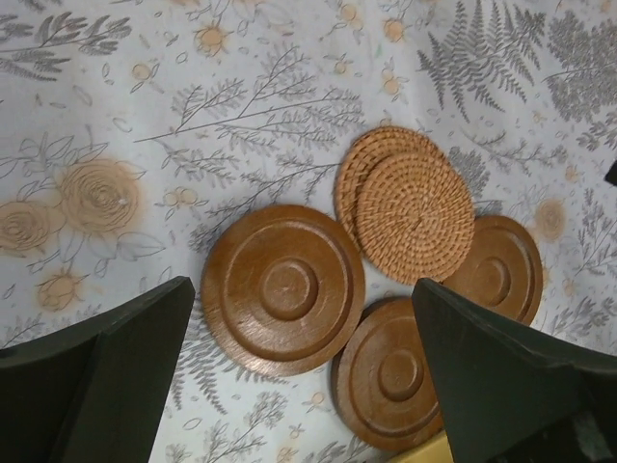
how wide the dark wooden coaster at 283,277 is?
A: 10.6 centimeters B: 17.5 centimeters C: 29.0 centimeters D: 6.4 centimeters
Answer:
A
